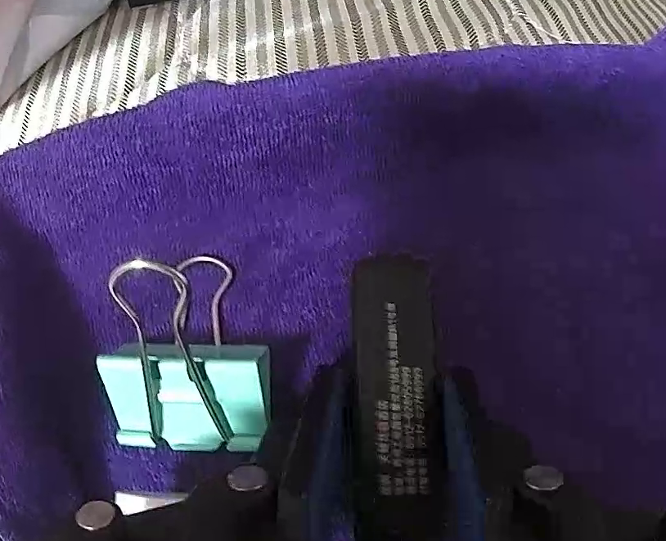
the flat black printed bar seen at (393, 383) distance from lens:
0.12 m
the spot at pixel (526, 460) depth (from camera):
0.08 m
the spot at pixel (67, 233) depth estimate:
0.13 m
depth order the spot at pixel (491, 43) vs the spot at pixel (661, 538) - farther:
The spot at pixel (491, 43)
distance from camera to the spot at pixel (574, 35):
0.19 m
